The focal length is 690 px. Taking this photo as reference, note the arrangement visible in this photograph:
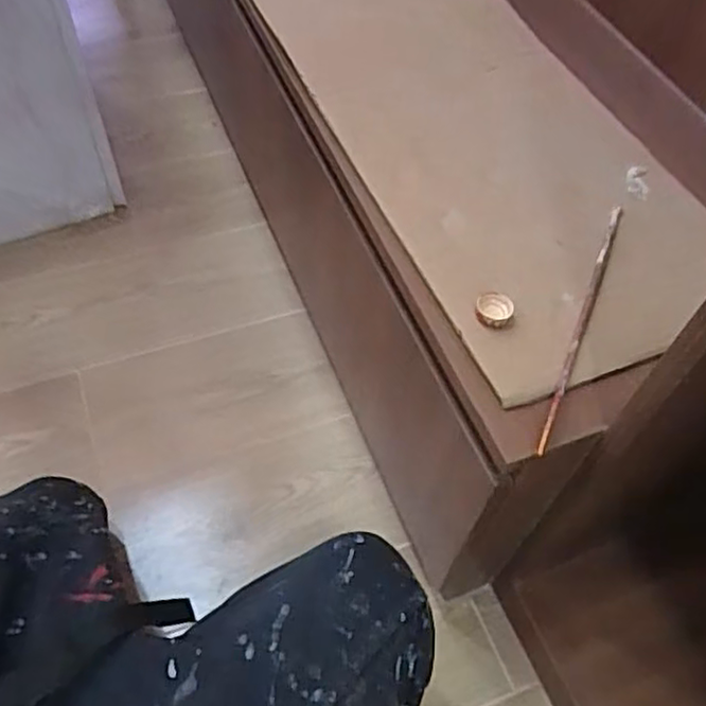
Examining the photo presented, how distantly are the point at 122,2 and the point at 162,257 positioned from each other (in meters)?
0.81

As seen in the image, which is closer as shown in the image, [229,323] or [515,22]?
[515,22]

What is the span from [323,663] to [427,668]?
11.1 centimetres

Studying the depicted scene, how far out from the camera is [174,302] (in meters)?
1.07

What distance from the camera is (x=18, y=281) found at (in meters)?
1.09

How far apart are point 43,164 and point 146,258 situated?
0.20 meters

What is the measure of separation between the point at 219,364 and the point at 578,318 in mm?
578

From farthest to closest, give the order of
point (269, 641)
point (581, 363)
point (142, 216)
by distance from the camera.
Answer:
point (142, 216) → point (581, 363) → point (269, 641)

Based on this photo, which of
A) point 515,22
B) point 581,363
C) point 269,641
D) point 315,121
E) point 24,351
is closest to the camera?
point 269,641

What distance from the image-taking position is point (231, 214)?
1.19 m

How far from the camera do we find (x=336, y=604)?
523 millimetres

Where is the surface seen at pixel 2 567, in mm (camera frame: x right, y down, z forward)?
(-313, 192, 615)

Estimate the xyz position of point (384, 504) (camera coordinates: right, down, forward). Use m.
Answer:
(0.042, 0.202, 0.921)

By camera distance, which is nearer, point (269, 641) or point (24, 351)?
point (269, 641)

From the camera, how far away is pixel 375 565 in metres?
0.55

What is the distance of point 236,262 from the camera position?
3.684ft

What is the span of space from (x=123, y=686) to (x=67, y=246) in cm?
84.0

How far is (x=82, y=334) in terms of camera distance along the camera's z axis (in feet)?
3.40

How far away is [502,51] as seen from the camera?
2.676 ft

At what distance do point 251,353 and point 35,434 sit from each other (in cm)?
31.4

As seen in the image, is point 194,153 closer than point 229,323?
No

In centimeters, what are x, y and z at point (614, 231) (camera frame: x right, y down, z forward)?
(24.8, -11.5, 65.5)

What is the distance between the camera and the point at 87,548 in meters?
0.68
